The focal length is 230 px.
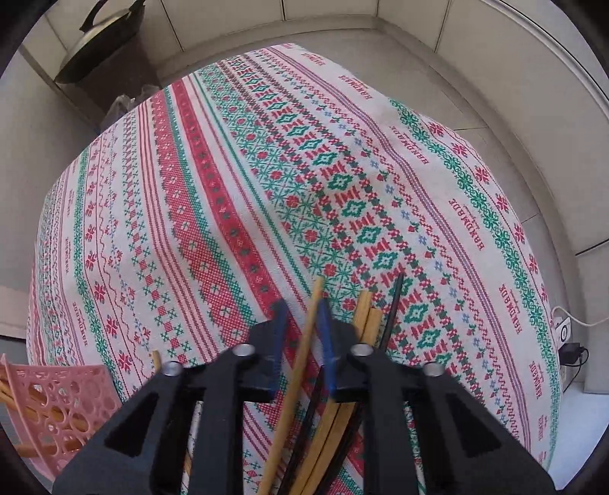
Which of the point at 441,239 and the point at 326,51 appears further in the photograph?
the point at 326,51

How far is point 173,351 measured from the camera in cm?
12.1

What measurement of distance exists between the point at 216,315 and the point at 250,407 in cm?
5.9

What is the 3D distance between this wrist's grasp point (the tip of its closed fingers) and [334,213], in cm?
5.9

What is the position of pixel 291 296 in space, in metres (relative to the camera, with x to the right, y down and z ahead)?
(-0.007, 0.026, 0.127)

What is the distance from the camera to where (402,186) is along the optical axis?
0.463 feet

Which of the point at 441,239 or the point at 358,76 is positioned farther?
the point at 358,76

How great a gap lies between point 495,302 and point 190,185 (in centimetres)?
22.4

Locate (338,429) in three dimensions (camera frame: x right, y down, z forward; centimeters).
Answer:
(1.9, 9.9, 10.1)

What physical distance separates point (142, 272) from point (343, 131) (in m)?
0.17

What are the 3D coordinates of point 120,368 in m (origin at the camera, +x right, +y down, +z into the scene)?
(-0.139, 0.090, 0.119)

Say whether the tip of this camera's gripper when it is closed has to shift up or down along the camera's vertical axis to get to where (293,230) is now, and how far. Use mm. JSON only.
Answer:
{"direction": "up", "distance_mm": 46}

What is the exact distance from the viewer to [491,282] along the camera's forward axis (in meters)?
0.12

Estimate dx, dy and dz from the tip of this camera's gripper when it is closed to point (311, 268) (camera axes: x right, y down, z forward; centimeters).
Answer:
(0.4, -2.4, 0.1)

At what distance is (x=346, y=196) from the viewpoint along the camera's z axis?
0.454ft

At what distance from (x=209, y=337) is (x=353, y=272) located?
92mm

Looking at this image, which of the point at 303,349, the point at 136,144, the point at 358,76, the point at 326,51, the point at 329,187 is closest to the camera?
the point at 303,349

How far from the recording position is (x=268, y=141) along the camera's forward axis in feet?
0.49

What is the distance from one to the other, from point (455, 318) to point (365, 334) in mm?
60

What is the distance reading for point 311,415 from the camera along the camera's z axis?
0.352 ft

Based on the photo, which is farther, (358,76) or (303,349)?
(358,76)

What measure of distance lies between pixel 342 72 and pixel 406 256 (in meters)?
0.17

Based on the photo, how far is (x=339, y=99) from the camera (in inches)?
6.30

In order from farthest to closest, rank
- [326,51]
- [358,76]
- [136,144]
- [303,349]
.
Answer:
[326,51] > [358,76] > [136,144] > [303,349]

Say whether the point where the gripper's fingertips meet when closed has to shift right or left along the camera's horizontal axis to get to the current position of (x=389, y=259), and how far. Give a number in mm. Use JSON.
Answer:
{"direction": "right", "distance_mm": 50}

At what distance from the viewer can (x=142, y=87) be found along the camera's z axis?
0.45 metres

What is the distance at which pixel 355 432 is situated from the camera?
0.335 feet
